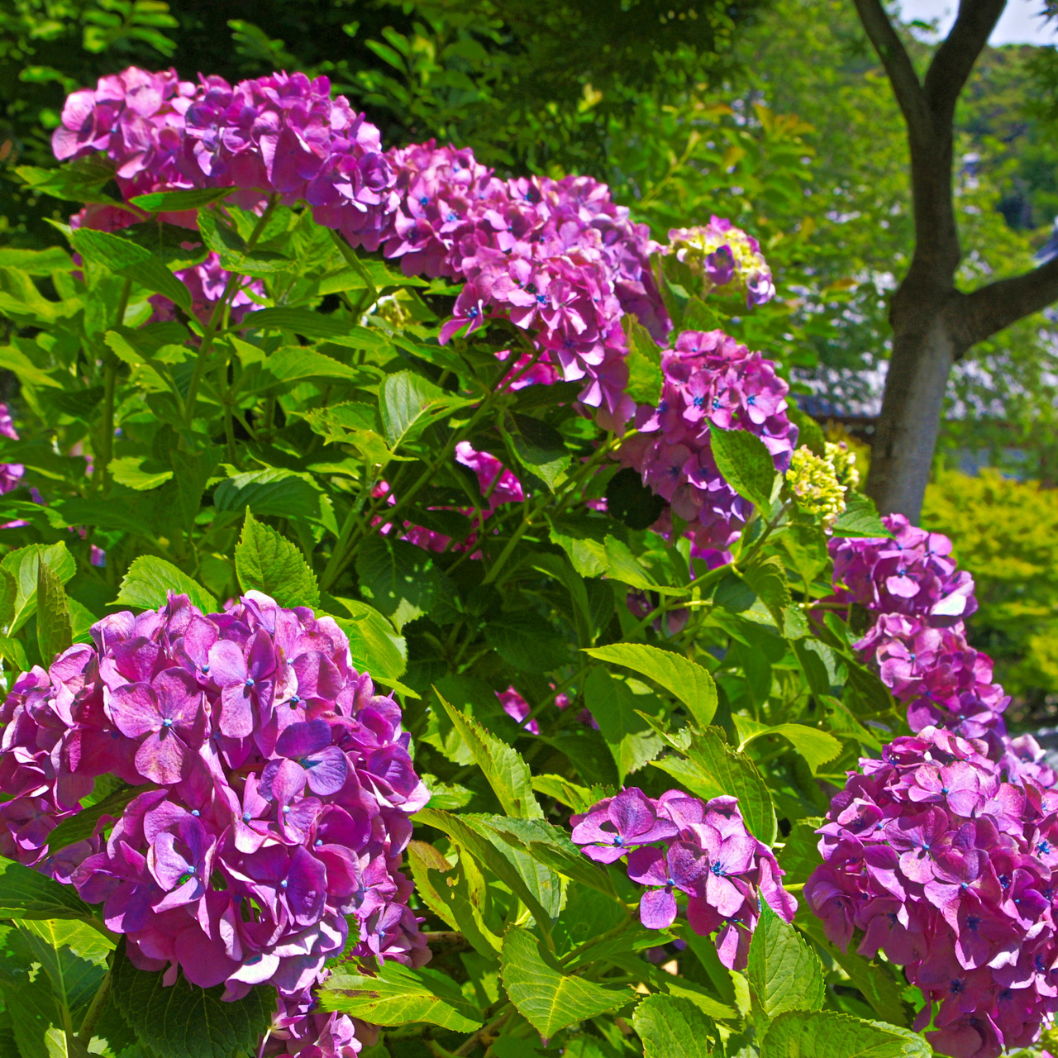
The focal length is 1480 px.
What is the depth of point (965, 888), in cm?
70.5
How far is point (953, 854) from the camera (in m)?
0.71
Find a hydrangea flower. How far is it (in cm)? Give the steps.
Location: (221, 792)
Edge pixels: (30, 671), (427, 954)
Span in the image = sqrt((427 - 30)**2 + (954 - 671)**2) = 488 px
Real span ~ 18.9 cm
Distance = focal length * real span / span in the image = 1480 * 18.9 / 488 = 57.3 cm
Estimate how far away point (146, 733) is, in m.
0.57
